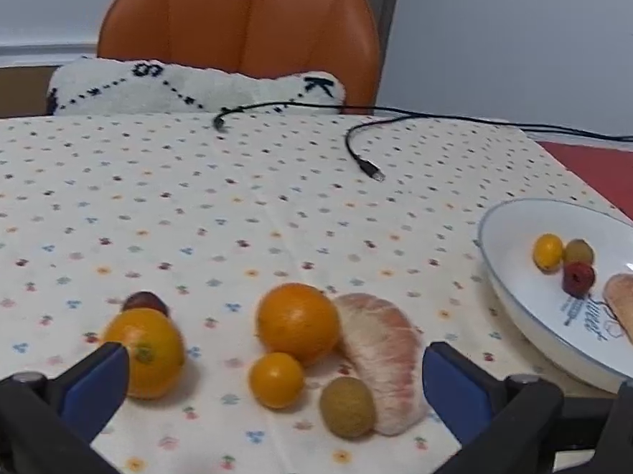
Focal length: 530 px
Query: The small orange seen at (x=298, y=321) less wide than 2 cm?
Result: no
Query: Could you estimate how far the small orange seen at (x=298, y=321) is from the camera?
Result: 24.3 cm
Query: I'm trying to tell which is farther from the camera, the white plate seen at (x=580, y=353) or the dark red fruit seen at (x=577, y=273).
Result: the dark red fruit
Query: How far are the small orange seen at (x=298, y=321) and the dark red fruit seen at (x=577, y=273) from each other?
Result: 21.5 cm
